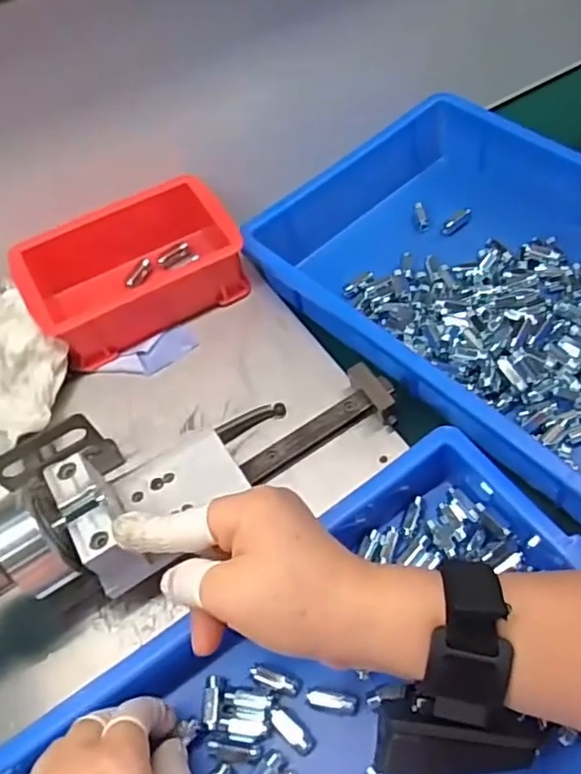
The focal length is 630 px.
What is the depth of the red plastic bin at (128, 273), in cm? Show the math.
Endpoints: (32, 318), (234, 221)
Actual size ≈ 16.9 cm
Size in pixels = √((234 − 32)² + (318 − 221)²) = 224 px
Depth = focal length × actual size / size in pixels = 630 × 16.9 / 224 = 47.5 cm
